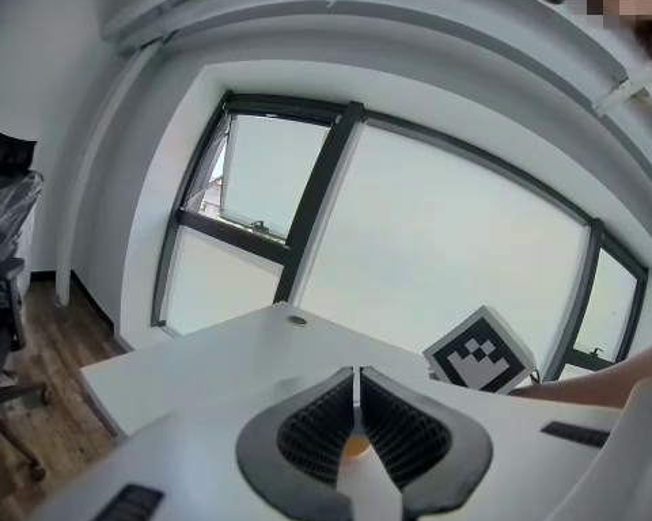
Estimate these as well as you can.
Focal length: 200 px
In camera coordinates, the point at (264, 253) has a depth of 42 inches.
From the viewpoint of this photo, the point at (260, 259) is 45 inches away.
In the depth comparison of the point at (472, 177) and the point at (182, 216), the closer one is the point at (472, 177).
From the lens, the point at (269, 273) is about 44 inches away.
